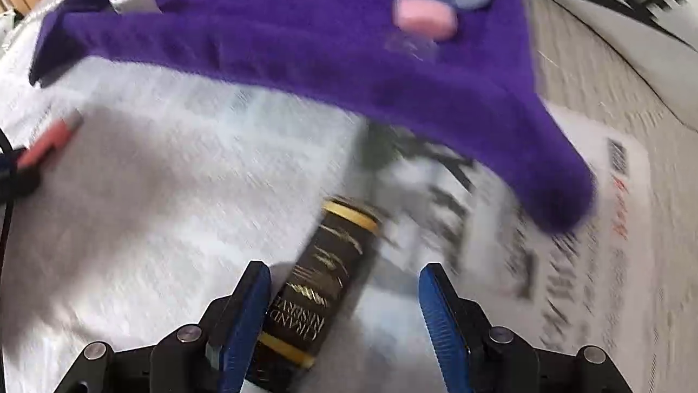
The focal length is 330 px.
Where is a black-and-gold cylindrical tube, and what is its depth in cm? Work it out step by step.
Position in the image: (321, 293)
Endpoints: (284, 283), (338, 311)
Size in the image = √((338 − 284)² + (311 − 283)²) = 61 px
Real size ≈ 2.2 cm
Distance from the camera = focal length × real size ÷ size in the image = 330 × 2.2 ÷ 61 = 11.9 cm
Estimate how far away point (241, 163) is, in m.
0.145
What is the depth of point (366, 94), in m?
0.139
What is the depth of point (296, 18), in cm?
18.1
